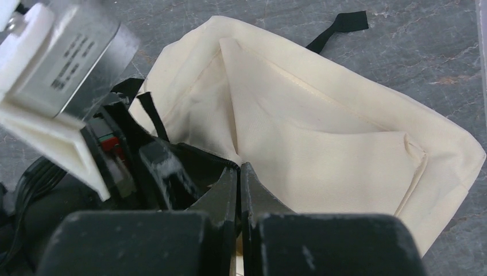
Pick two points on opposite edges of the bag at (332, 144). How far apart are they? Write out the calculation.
Real span ≈ 36.0 cm
Opposite edges: (156, 61), (460, 205)
Apparent span = √((460 - 156)² + (205 - 61)²) = 336 px
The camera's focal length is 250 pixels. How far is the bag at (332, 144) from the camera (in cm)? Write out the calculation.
Depth = focal length × real span / apparent span = 250 × 36.0 / 336 = 26.8 cm
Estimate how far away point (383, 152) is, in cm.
26.3
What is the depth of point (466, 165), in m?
0.253
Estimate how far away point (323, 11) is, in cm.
35.3
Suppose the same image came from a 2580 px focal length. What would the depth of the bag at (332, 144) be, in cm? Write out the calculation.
Depth = focal length × real span / apparent span = 2580 × 36.0 / 336 = 276.4 cm
